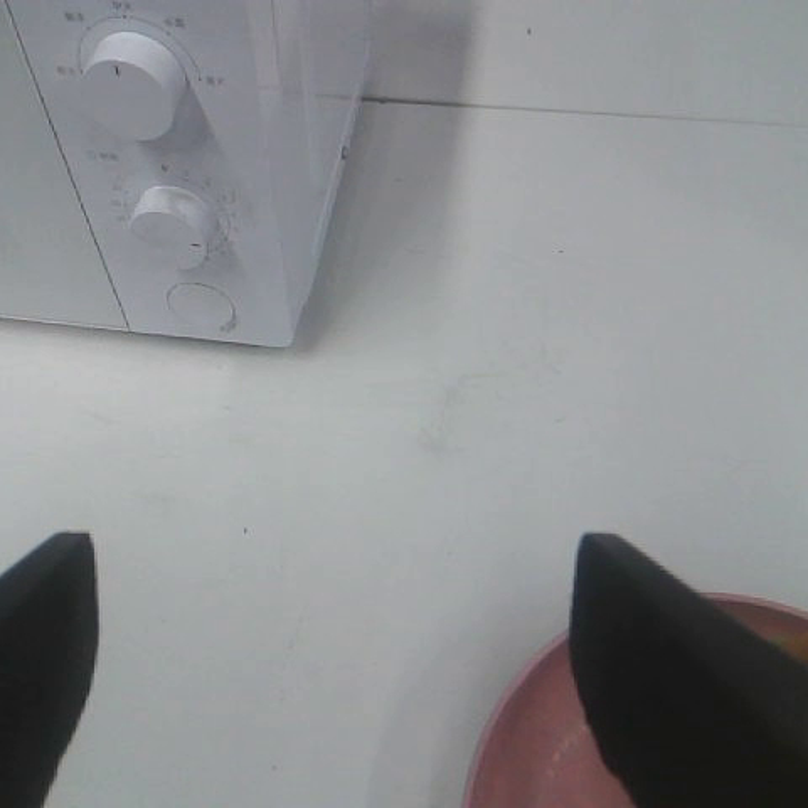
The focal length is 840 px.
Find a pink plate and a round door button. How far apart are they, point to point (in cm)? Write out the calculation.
Pink plate: pixel (536, 758), depth ≈ 33.2 cm
Round door button: pixel (132, 76), depth ≈ 30.6 cm
Gap across the image ≈ 30.0 cm
Depth gap = 33.2 - 30.6 = 2.6 cm
Distance = √(gap across the image² + depth gap²) = √(30.0² + 2.6²) = 30.1 cm
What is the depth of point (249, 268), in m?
0.402
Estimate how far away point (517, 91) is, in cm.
59.4
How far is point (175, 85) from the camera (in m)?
0.315
